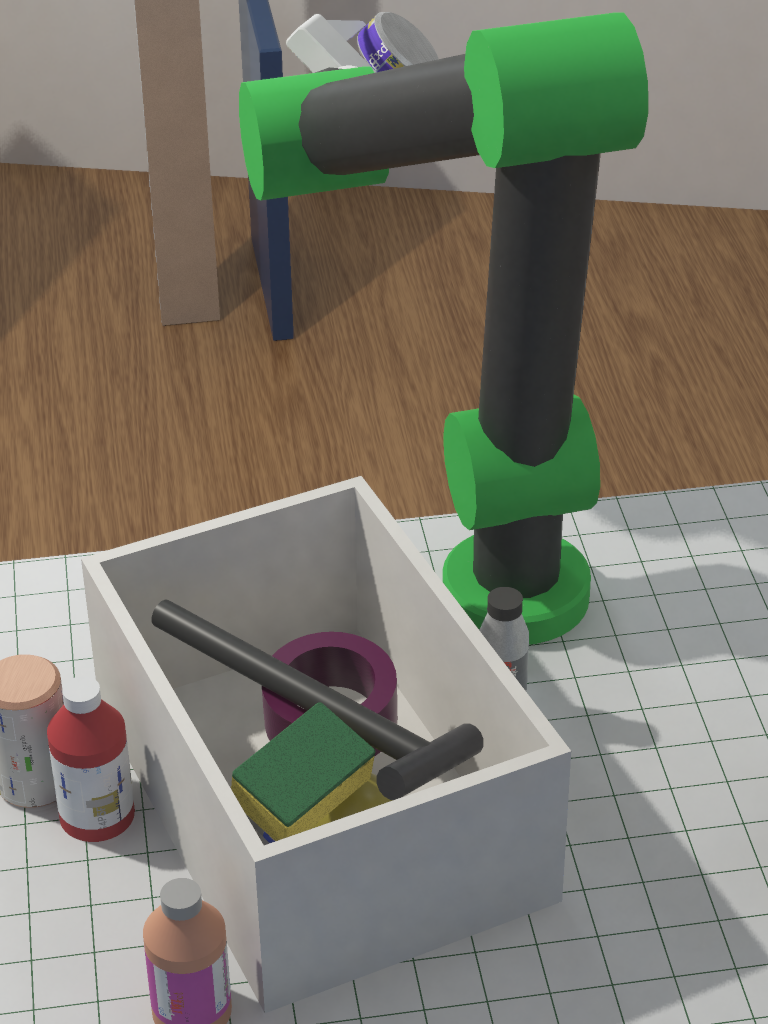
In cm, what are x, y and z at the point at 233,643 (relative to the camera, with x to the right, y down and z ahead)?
(-12.3, 10.8, 181.8)

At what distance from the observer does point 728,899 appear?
5.878 feet

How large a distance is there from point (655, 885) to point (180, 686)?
0.467 meters

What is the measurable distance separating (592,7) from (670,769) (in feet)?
8.572

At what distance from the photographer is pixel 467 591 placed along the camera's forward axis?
2038 mm

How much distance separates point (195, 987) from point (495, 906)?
256 millimetres

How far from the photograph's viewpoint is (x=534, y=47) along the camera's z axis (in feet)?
5.418

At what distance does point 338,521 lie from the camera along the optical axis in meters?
1.957

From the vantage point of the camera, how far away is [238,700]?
77.72 inches

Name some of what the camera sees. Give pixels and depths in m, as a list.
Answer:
- sponge [302, 773]: 1.707 m
- bottle [90, 764]: 1.791 m

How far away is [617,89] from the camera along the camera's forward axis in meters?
1.657

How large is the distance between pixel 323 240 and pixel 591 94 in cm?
274.6

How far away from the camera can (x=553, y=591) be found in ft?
6.684

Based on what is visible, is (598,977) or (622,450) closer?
(598,977)

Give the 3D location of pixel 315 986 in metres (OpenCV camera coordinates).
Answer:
(-0.053, 0.366, 1.714)

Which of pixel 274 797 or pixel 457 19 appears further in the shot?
pixel 457 19

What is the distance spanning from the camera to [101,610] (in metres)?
1.851

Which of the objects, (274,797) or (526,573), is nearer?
(274,797)
